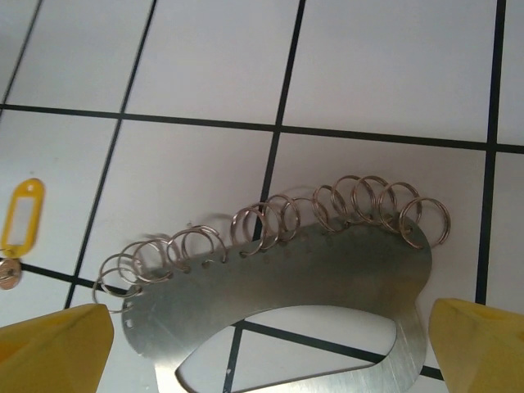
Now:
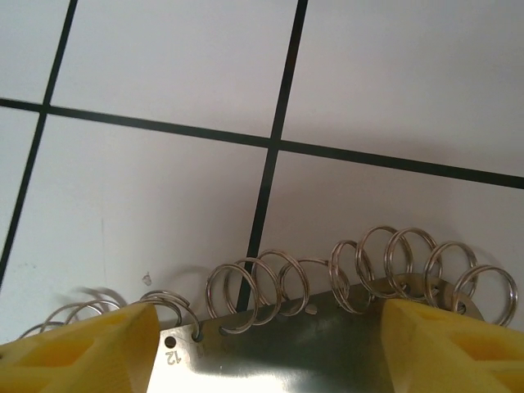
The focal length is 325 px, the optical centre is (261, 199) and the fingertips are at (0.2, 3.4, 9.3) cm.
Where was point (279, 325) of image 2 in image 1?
[280, 247]
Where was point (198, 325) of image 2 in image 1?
[225, 251]
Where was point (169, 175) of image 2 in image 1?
[204, 153]
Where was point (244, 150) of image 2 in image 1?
[257, 133]
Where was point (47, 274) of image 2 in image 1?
[121, 226]
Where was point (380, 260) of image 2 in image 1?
[349, 199]
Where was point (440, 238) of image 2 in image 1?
[390, 181]
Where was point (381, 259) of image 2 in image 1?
[349, 199]
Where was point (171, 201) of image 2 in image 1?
[206, 171]
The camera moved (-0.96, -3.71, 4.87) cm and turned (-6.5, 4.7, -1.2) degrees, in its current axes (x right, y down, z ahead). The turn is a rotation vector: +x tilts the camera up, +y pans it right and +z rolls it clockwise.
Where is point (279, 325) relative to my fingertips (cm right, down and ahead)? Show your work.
Same point in image 1: (280, 247)
Lens distortion: small
Without the rotation = (280, 247) rotated by (6.5, -4.7, 1.2) degrees = (253, 210)
Parallax in y = 210 − 325 = -115 px
Pixels from centre = 210 − 199 = 11 px
Depth = (focal length × move down − pixels from centre × move ahead) / parallax = (325 × (-3.71) − 11 × 4.87) / (-115) = (-1205.75 − 53.57) / (-115) = -1259.32 / (-115) = 11.0 cm
Right of the camera = (x − centre x) × depth / focal length = (279 − 261) × 11.0 / 325 = 0.6 cm
Down from the camera = (y − centre y) × depth / focal length = (325 − 199) × 11.0 / 325 = 4.3 cm
From the fingertips = (right, down, depth) − fingertips = (0.6, 4.3, 11.0) − (0.2, 3.4, 9.3) = (0.4, 0.9, 1.7) cm
Is that point where the fingertips would close? maybe
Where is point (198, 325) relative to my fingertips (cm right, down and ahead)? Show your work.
Same point in image 1: (225, 251)
Lens distortion: small
Without the rotation = (225, 251) rotated by (6.5, -4.7, 1.2) degrees = (198, 213)
Parallax in y = 213 − 325 = -112 px
Pixels from centre = 213 − 199 = 14 px
Depth = (focal length × move down − pixels from centre × move ahead) / parallax = (325 × (-3.71) − 14 × 4.87) / (-112) = (-1205.75 − 68.18) / (-112) = -1273.93 / (-112) = 11.4 cm
Right of the camera = (x − centre x) × depth / focal length = (198 − 261) × 11.4 / 325 = -2.2 cm
Down from the camera = (y − centre y) × depth / focal length = (325 − 199) × 11.4 / 325 = 4.4 cm
From the fingertips = (right, down, depth) − fingertips = (-2.2, 4.4, 11.4) − (0.2, 3.4, 9.3) = (-2.4, 1.0, 2.1) cm
Is that point where the fingertips would close? maybe
